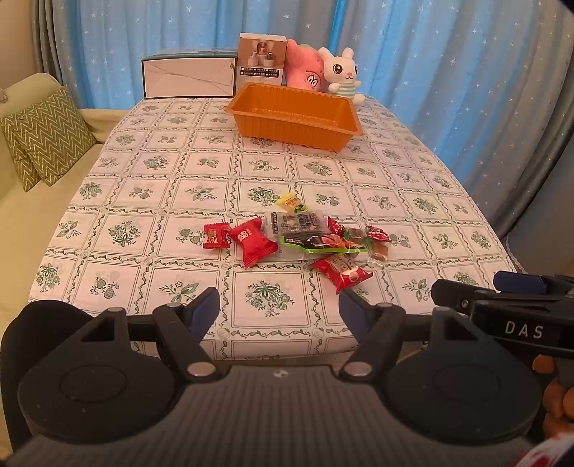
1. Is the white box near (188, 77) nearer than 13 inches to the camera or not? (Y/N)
N
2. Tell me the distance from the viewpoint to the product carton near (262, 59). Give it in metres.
It's roughly 0.647 metres from the lens.
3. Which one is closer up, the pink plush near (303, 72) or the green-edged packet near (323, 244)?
The green-edged packet, by the look of it.
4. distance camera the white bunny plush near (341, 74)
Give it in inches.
26.3 inches or so.
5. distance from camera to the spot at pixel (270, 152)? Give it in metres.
Roughly 0.513 metres from the viewpoint.
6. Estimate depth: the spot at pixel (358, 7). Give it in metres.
Somewhere near 0.659 metres.
